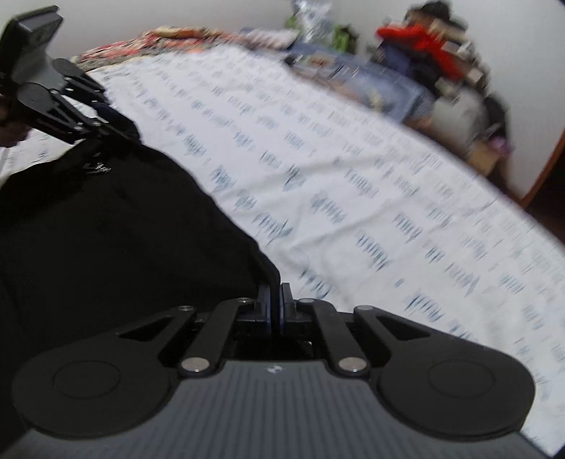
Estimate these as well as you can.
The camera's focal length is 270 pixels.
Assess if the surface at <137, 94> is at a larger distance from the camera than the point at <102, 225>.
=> yes
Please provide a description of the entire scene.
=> A piece of black fabric lies across a white surface covering printed with small, dark marks, with a gripper at the lower edge and another dark mechanical device at the upper left. In the background, a blurred assortment of cloth and other belongings is piled along the far side, including a bright red item.
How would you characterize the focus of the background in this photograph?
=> The background is noticeably blurred.
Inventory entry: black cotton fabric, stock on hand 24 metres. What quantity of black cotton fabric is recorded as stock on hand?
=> 24 metres
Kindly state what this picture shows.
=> The picture shows black fabric on a white patterned covering, with a dark gripper in the foreground and a second mechanical device at the upper left.
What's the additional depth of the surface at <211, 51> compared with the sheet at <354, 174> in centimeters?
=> 43.2 cm
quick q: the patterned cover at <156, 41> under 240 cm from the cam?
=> yes
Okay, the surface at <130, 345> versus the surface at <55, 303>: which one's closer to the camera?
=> the surface at <130, 345>
